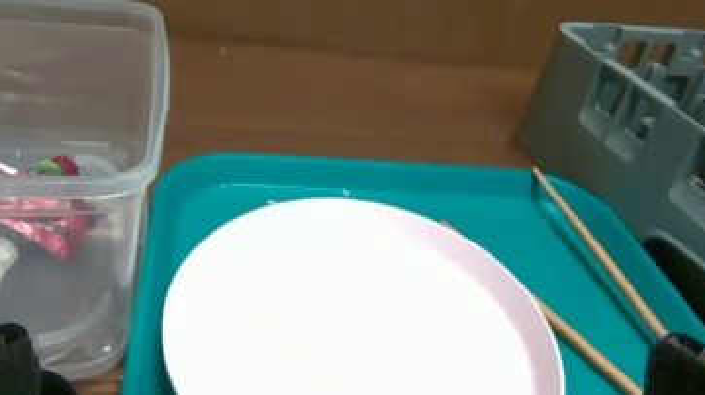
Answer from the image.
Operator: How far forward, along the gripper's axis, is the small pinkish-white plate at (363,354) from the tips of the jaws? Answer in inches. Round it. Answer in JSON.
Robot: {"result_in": 6}
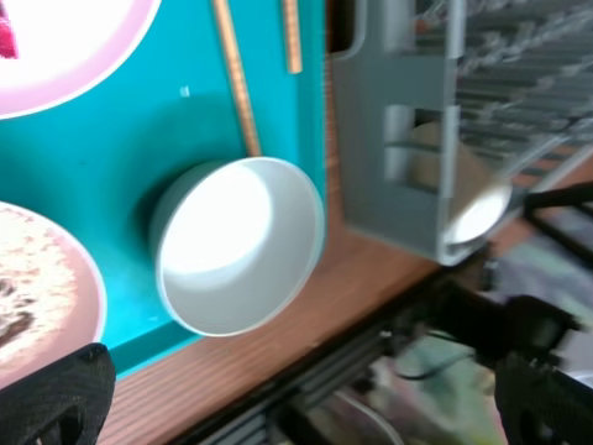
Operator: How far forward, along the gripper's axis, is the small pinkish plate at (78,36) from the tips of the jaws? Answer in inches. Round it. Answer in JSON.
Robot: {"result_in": 6}
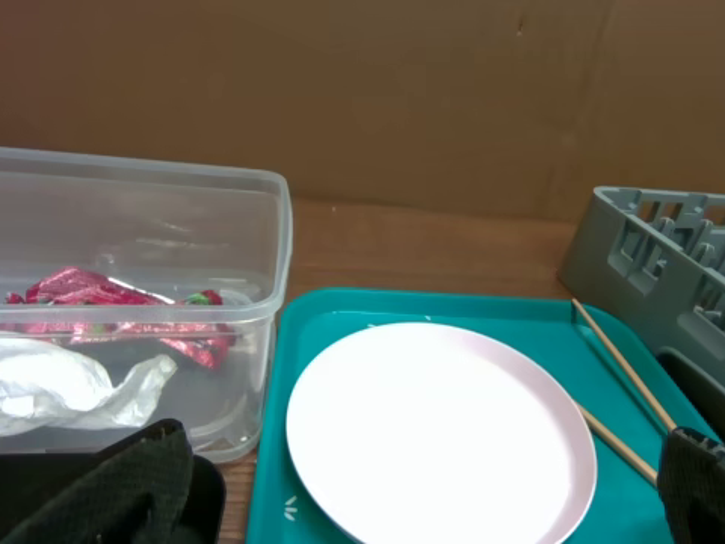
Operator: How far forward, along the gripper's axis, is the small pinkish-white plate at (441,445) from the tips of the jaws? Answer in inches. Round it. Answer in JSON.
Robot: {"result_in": 6}
